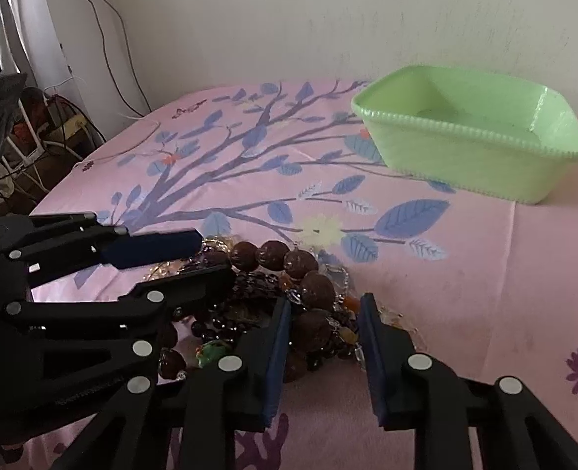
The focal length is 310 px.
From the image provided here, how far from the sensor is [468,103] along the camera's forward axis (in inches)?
10.08

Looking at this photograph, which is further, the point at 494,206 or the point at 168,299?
the point at 494,206

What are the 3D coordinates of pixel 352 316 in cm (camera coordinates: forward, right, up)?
(12.5, 2.7, -3.5)

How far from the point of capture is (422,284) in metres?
0.145

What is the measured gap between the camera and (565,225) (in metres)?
0.138

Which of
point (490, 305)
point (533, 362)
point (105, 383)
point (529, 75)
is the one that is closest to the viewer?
point (105, 383)

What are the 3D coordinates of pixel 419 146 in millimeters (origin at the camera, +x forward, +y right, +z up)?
(179, 84, 58)

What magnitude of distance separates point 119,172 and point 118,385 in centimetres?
35.7

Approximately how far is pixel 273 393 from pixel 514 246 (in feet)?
0.516

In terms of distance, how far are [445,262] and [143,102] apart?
73.0cm

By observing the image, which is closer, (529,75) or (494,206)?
(494,206)

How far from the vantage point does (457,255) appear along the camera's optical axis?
0.150m

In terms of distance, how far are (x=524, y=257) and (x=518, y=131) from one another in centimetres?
17.2

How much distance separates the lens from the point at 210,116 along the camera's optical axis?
0.415 m

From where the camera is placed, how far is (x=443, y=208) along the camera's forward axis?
0.582 feet

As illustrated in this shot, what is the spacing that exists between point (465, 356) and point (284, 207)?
0.499 feet

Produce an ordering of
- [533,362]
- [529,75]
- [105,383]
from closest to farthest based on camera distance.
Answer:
[105,383]
[533,362]
[529,75]

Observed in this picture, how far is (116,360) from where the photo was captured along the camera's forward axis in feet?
0.255

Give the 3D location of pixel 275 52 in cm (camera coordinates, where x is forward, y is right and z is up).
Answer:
(40.0, -2.8, 27.5)

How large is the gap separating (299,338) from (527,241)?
0.145 m

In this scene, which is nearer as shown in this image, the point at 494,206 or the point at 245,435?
the point at 245,435

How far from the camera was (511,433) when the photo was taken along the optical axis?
40 millimetres

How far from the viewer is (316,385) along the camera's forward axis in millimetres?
123
